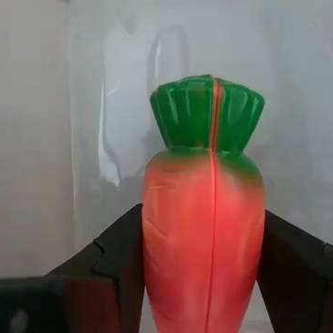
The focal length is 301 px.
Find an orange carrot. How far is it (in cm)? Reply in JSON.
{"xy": [203, 230], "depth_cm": 7.8}
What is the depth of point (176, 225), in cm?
7.9
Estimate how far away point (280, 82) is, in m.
0.115
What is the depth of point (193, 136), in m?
0.085
